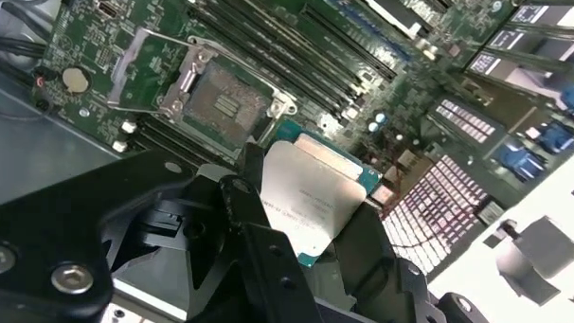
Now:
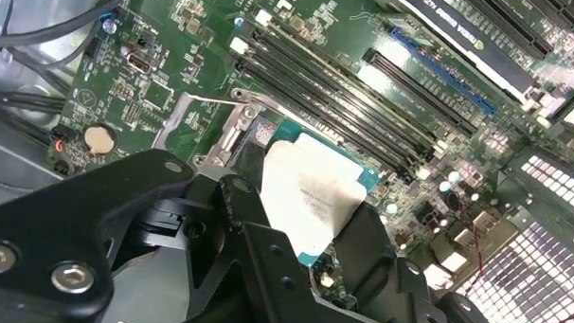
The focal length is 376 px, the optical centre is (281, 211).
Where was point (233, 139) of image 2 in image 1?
[190, 81]
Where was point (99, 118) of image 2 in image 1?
[76, 61]
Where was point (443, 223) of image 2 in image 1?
[373, 161]
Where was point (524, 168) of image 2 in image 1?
[437, 109]
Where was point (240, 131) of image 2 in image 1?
[195, 74]
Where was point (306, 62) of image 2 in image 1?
[250, 13]
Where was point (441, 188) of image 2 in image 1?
[370, 128]
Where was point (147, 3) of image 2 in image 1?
out of view
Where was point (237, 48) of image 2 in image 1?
out of view
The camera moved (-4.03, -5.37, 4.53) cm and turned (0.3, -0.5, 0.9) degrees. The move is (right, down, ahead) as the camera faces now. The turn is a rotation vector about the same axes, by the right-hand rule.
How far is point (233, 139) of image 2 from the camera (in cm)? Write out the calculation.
In image 1: (190, 81)
Lens distortion: small
With the camera's turn undone = (190, 81) rotated by (-0.3, 0.5, -0.9) degrees = (192, 85)
Shift in y = 85 − 139 = -54 px
Pixels from centre = 85 − 211 = -126 px
Depth = (focal length × move down − pixels from centre × move ahead) / shift = (376 × (-5.37) − (-126) × 4.53) / (-54) = (-2019.12 − (-570.78)) / (-54) = -1448.34 / (-54) = 26.8 cm
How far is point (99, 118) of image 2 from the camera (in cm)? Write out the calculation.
In image 1: (76, 61)
Lens distortion: small
With the camera's turn undone = (76, 61) rotated by (-0.3, 0.5, -0.9) degrees = (78, 67)
Shift in y = 67 − 118 = -51 px
Pixels from centre = 67 − 211 = -144 px
Depth = (focal length × move down − pixels from centre × move ahead) / shift = (376 × (-5.37) − (-144) × 4.53) / (-51) = (-2019.12 − (-652.32)) / (-51) = -1366.8 / (-51) = 26.8 cm
